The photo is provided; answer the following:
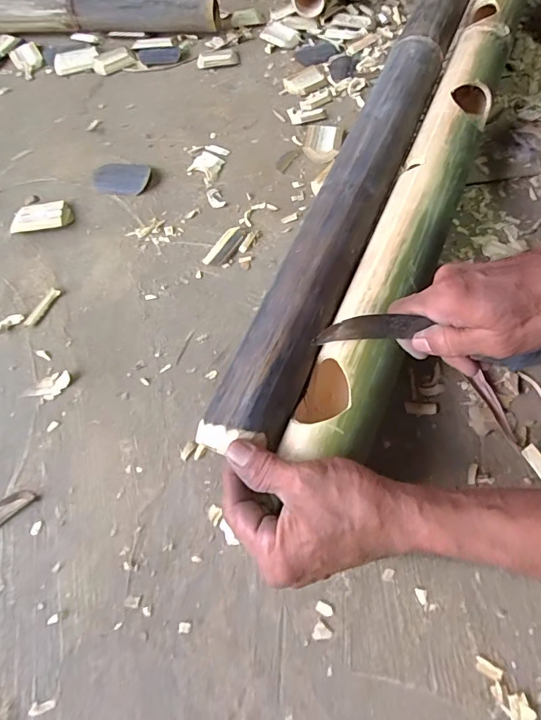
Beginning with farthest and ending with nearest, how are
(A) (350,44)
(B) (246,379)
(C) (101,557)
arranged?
(A) (350,44) > (C) (101,557) > (B) (246,379)

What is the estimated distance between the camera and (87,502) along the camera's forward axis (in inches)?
16.88

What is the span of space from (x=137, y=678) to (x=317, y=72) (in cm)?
66.6

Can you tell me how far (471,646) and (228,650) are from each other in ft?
0.582

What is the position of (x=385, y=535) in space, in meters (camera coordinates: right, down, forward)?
(0.076, 0.102, 0.316)

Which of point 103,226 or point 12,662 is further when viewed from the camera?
point 103,226

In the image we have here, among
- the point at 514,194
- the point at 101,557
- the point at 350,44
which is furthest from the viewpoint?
the point at 350,44

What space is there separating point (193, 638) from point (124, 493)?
0.383 ft

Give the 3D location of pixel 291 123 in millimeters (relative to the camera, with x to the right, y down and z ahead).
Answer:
(29, -320, 534)

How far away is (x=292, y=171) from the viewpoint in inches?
20.21

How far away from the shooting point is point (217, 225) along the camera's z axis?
0.501 meters

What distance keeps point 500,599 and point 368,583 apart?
99mm

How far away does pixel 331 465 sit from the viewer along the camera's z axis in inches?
13.06

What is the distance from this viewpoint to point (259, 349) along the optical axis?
379mm

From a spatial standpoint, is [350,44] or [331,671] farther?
[350,44]

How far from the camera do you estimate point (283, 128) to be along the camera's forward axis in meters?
0.531

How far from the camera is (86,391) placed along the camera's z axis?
17.91 inches

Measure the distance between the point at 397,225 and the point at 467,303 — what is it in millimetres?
130

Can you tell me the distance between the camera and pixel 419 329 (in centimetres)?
34.4

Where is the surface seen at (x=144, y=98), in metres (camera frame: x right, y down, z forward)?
(-0.177, -0.374, 0.571)

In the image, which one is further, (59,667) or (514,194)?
(514,194)

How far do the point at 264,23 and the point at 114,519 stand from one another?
68.5cm

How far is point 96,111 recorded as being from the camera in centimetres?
56.4
